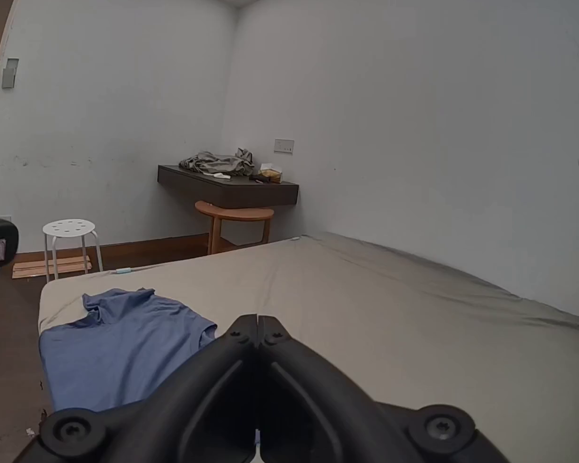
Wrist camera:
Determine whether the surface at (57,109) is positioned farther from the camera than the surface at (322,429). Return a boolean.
True
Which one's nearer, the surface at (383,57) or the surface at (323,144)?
The surface at (383,57).
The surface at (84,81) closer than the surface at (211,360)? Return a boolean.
False
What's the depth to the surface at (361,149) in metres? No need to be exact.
Approx. 1.5 m.
